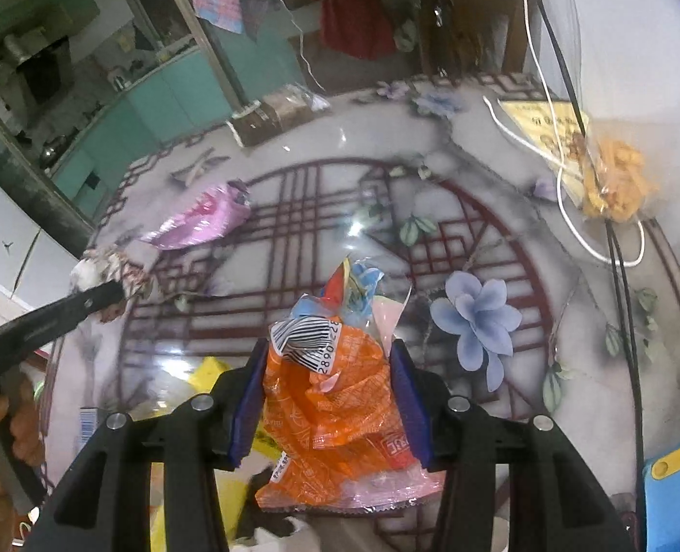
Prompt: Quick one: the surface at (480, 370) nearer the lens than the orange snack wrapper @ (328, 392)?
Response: No

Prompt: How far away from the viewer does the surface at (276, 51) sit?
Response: That's 77.1 centimetres.

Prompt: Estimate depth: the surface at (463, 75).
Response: It's roughly 41.0 centimetres from the lens.

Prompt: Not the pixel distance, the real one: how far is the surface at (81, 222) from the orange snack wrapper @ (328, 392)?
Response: 197.7 centimetres or so.

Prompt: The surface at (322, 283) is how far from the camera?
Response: Its depth is about 25.9 centimetres.

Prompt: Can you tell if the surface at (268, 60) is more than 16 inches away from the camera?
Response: Yes

